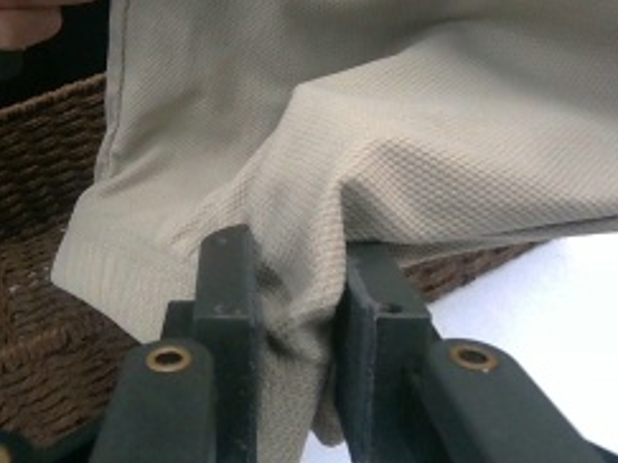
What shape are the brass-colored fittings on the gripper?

Round rings

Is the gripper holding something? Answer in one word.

Yes

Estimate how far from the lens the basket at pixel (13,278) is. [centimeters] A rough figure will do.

42 centimetres

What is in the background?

There is a brown woven basket with a plain white surface beside it.

